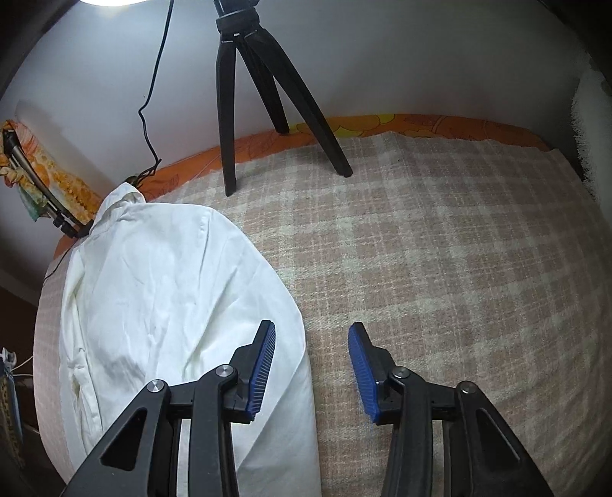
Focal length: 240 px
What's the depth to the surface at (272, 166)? 0.250 m
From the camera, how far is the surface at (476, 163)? 0.190 m
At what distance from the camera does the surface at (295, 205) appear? 0.217 m
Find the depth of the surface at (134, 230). 0.235 m
